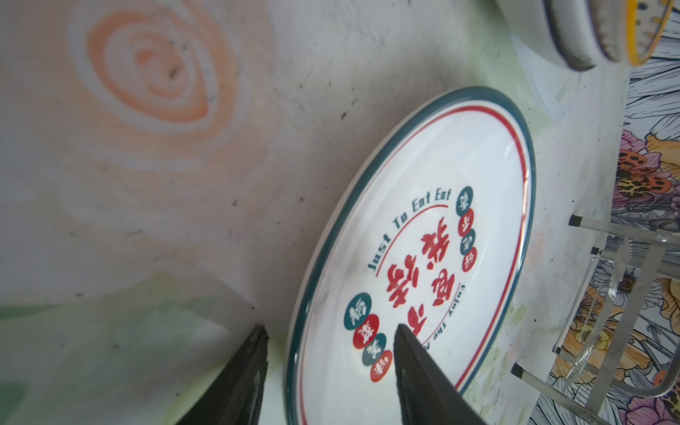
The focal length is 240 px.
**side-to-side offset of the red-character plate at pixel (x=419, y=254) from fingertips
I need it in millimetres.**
Close to 52mm right.

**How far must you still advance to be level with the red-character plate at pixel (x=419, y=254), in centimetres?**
Approximately 4.9cm.

